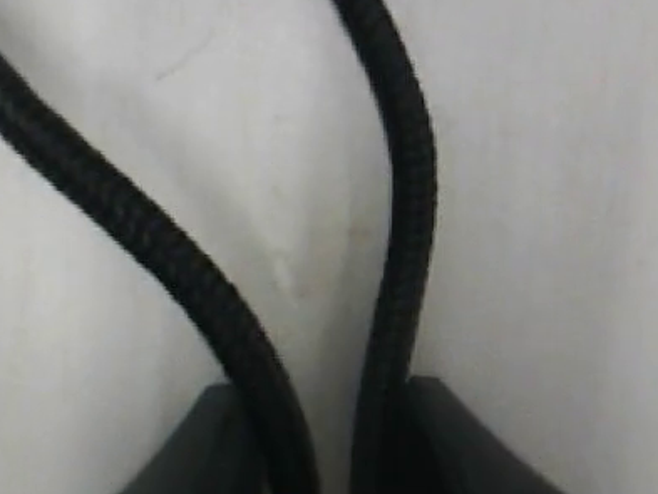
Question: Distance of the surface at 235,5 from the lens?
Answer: Roughly 12.8 cm.

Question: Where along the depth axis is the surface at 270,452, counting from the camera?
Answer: Roughly 11.7 cm.

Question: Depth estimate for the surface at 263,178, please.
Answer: Roughly 13.0 cm.

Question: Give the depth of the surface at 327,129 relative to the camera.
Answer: Roughly 12.8 cm.

